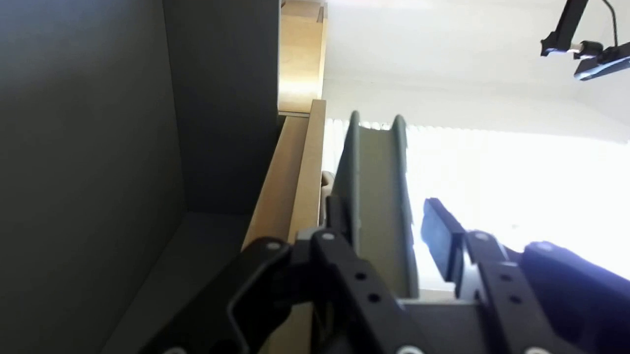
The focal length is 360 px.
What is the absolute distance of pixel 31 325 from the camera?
32.2cm

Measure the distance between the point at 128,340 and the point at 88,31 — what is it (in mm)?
379

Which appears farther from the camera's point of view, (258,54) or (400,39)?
(400,39)

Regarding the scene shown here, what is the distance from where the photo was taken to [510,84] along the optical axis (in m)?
1.947

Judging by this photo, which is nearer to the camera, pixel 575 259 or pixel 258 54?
pixel 575 259

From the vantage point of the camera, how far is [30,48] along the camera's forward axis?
0.283m

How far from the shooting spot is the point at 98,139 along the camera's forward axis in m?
0.387

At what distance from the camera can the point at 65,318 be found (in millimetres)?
369

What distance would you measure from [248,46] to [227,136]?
155 mm

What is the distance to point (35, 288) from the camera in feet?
1.049

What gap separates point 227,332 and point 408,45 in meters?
1.985

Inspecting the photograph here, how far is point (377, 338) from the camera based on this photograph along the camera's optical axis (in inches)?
2.85

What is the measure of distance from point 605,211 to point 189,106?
1.289m

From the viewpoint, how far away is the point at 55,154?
12.76 inches

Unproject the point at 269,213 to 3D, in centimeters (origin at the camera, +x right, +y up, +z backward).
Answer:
(-4.6, -3.5, -35.1)

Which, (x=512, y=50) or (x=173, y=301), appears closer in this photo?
(x=173, y=301)

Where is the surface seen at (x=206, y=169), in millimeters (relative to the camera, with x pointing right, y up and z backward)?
(-195, 15, -639)

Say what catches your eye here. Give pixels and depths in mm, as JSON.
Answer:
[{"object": "book", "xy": [379, 186], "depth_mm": 177}]
